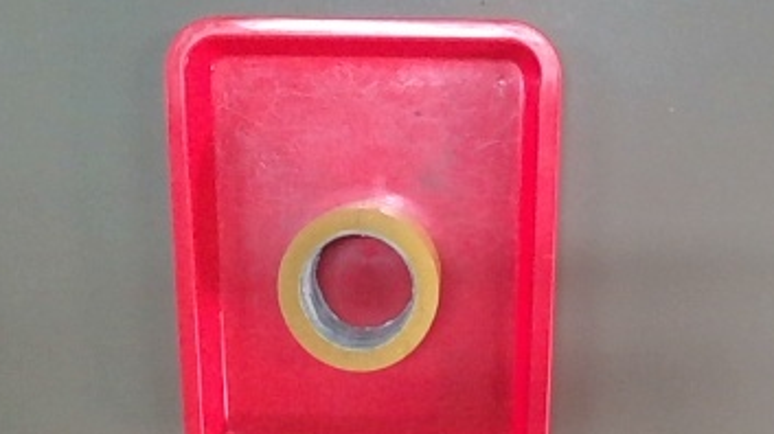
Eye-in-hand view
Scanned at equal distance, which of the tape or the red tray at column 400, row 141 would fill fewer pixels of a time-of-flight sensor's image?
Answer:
The tape.
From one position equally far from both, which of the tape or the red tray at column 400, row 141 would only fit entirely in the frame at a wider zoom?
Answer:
The red tray.
